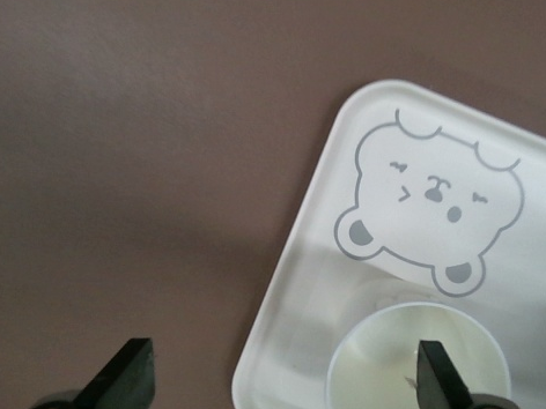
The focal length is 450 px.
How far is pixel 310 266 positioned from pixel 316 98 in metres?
0.10

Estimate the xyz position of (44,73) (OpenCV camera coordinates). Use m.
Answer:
(-0.134, -0.077, 0.274)

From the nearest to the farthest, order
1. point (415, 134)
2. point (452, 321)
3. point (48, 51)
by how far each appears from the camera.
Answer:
1. point (452, 321)
2. point (415, 134)
3. point (48, 51)

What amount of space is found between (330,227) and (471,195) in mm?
85

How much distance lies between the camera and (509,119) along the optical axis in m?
0.25

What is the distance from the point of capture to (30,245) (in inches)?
11.10

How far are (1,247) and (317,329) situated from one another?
19.6 cm

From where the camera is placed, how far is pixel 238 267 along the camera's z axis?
0.891 ft

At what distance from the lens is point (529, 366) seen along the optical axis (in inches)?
10.14

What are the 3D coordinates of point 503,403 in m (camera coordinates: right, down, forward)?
(0.059, 0.051, 0.109)

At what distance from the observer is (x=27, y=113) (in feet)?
0.91

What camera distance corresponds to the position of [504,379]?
0.18m

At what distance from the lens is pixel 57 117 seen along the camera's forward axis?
275mm

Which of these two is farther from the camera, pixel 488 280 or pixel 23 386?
pixel 23 386

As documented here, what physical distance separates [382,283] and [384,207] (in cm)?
4.5

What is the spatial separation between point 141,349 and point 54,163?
0.17m

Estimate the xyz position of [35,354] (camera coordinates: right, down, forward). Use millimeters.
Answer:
(-144, 91, 287)

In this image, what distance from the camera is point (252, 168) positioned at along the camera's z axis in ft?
0.87

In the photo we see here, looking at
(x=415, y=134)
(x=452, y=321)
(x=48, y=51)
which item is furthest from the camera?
(x=48, y=51)

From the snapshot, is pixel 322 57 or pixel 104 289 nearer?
pixel 322 57

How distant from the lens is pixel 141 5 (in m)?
0.27

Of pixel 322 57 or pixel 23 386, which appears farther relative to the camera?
pixel 23 386

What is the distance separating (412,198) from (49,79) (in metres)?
0.23
